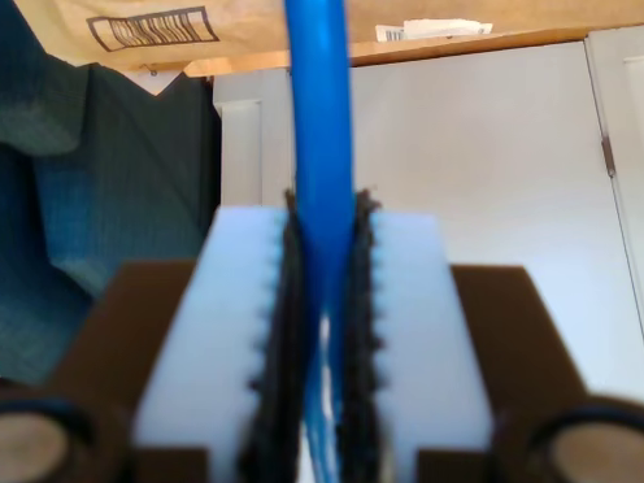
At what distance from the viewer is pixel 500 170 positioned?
1.976 meters

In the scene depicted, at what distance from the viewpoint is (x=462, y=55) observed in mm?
2142

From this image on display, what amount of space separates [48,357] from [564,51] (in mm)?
1518

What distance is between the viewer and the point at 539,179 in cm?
194.2

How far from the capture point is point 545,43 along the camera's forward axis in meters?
2.105

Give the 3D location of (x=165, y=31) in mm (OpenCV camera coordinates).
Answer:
(-103, -138, 525)

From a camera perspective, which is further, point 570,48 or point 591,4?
point 570,48

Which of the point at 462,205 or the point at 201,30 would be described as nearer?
the point at 201,30

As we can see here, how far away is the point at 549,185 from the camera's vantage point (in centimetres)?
193.1

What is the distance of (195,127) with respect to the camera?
77.55 inches

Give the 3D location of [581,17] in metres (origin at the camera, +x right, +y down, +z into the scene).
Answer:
(0.172, -0.149, 0.521)

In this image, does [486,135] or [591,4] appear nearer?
[591,4]

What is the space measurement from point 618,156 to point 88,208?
50.98 inches

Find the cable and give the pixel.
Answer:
(314, 78)

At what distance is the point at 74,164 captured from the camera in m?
1.238

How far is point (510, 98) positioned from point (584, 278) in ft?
1.736

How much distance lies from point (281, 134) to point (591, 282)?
875 millimetres

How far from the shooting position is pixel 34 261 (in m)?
1.186
